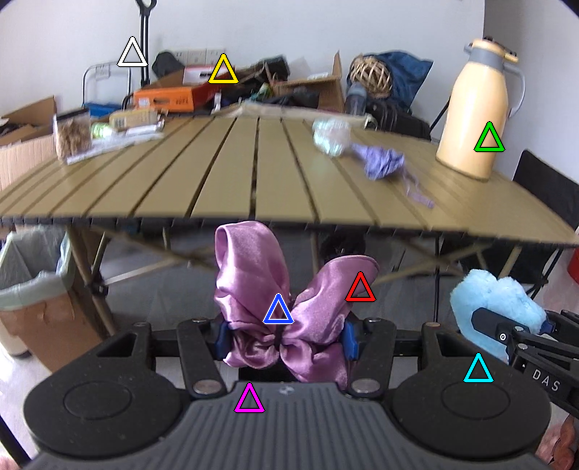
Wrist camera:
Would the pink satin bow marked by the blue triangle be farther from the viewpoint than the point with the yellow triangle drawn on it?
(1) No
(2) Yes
1
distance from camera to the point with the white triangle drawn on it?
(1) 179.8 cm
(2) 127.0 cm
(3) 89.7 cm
3
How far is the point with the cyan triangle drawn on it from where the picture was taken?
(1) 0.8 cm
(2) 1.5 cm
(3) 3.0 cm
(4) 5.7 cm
4
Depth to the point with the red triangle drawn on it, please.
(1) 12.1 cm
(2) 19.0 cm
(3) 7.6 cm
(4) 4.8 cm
1
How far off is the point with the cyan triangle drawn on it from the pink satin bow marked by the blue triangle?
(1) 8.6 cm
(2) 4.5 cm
1
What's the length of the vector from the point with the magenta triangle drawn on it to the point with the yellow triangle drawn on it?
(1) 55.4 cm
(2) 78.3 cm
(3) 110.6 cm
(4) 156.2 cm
3
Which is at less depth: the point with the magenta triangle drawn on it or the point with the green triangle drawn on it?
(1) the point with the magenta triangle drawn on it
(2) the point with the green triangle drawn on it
1
